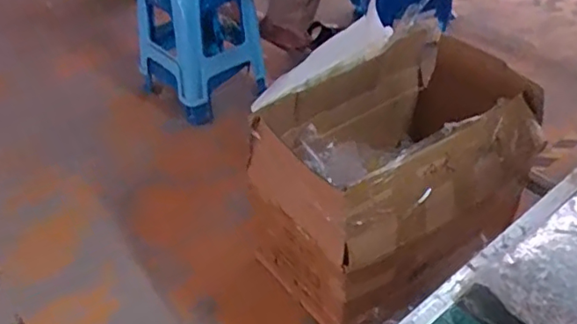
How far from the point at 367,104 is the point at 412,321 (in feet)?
3.55

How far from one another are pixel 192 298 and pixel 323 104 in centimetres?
61.0

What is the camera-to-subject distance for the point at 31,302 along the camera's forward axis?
4.838ft

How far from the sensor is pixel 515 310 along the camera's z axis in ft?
1.78

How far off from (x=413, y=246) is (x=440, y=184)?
14.5 centimetres

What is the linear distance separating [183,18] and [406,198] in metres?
1.18

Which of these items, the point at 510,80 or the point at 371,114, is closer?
the point at 510,80

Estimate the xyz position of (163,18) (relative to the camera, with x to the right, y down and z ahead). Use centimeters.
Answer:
(-46.6, -53.5, 208.9)

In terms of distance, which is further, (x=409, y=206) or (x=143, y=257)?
(x=143, y=257)

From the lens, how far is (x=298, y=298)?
1.42 metres

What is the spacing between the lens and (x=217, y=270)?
1.51 metres

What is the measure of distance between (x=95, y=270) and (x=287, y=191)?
1.925 ft

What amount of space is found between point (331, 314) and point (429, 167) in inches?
17.67

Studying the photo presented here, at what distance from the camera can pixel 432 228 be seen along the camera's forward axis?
1244 mm

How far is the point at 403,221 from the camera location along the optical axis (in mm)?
1181

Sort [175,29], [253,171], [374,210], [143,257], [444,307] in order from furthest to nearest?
1. [175,29]
2. [143,257]
3. [253,171]
4. [374,210]
5. [444,307]

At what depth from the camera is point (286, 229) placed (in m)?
1.38

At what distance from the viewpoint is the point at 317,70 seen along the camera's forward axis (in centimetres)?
140.8

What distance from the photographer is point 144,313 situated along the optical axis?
1423 mm

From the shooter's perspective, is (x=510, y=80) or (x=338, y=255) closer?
(x=338, y=255)

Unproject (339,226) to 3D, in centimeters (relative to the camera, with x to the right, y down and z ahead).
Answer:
(9.9, 12.7, 111.2)

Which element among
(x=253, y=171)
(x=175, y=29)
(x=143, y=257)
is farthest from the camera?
(x=175, y=29)

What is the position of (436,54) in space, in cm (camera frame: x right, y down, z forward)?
(42.1, -30.7, 164.8)
